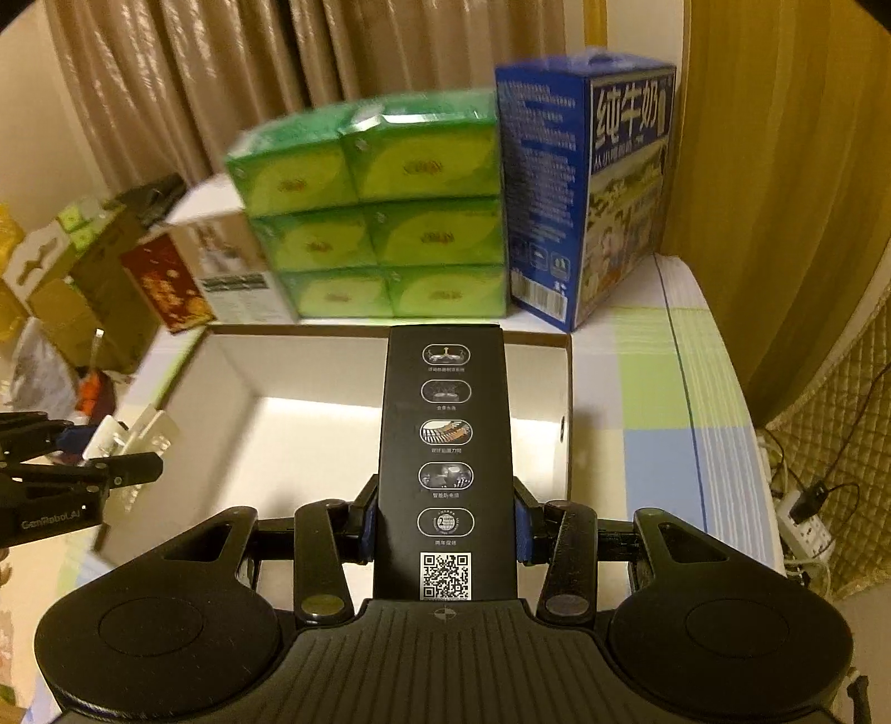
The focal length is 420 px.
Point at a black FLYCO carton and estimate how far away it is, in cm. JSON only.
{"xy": [444, 544], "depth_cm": 10.4}
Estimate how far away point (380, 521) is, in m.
0.108
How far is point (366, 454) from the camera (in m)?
0.386
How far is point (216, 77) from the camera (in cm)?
93.3
